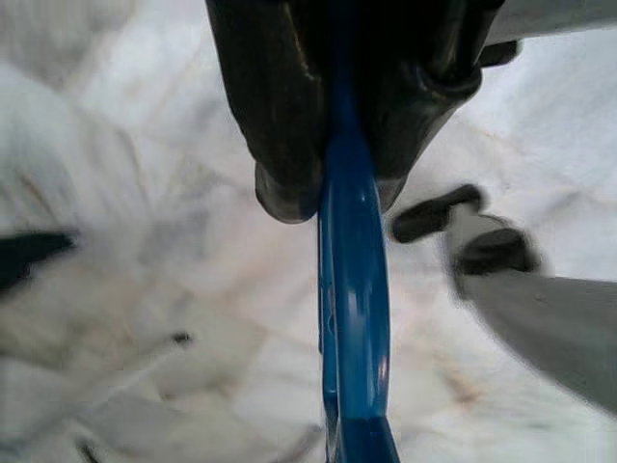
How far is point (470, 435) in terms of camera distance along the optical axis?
92.2cm

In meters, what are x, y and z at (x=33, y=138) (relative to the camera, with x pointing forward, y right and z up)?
(0.726, -0.526, 0.190)

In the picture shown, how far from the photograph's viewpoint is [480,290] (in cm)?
35.9

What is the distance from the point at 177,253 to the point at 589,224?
814mm

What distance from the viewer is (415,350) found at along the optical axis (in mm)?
838

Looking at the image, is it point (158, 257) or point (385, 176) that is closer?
point (385, 176)

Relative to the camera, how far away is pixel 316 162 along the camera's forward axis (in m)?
0.070

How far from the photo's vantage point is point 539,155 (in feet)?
2.231

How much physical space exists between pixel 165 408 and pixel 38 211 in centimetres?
53.1

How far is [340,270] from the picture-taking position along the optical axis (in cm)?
6.5

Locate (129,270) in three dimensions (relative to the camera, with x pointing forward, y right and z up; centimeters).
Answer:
(82.2, -38.5, -7.1)

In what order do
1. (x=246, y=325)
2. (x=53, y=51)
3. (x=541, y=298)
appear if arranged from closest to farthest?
(x=541, y=298)
(x=53, y=51)
(x=246, y=325)

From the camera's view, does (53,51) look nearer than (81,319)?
Yes

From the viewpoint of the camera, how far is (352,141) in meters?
0.066

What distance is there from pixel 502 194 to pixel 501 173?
0.132 ft

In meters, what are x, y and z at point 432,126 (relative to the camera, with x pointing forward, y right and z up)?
(0.068, 0.022, 0.020)

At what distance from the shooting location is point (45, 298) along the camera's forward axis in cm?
85.0

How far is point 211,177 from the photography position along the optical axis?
0.726 meters

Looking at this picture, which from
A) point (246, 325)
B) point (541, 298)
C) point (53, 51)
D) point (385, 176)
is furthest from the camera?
point (246, 325)

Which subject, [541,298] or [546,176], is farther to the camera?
[546,176]

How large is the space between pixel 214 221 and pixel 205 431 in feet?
1.785

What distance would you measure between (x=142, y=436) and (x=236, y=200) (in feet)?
2.175
